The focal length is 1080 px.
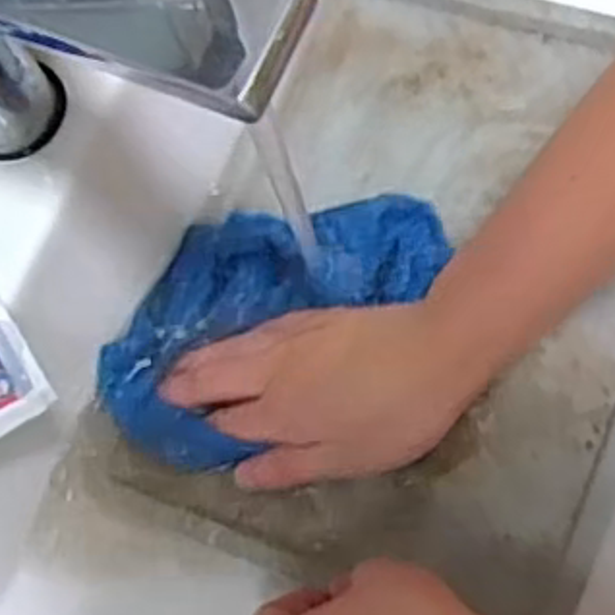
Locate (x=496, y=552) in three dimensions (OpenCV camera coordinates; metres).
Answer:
(0.081, 0.105, 0.455)

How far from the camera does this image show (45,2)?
1.241 ft

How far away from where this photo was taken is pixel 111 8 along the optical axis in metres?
0.383

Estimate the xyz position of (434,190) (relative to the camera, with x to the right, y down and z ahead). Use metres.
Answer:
(0.063, -0.057, 0.536)

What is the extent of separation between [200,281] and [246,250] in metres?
0.027

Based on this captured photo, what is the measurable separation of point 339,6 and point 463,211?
0.454 feet

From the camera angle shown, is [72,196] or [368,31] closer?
[72,196]

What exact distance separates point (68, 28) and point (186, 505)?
0.220 meters

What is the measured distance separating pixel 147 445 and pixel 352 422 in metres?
0.113

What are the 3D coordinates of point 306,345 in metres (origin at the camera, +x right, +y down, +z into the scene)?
(0.000, 0.017, 0.473)

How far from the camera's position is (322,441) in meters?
0.452

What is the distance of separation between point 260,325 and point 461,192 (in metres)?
0.118

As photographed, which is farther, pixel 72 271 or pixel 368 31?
pixel 368 31

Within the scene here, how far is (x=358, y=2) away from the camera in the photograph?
0.582 meters

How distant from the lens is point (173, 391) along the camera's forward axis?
0.510m

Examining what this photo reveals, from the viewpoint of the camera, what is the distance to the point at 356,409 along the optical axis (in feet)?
1.450

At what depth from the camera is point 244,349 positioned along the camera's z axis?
493 mm

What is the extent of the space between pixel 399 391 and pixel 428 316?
3.3 centimetres

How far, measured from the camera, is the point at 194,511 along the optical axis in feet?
1.644

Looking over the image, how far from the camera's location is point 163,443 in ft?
1.666
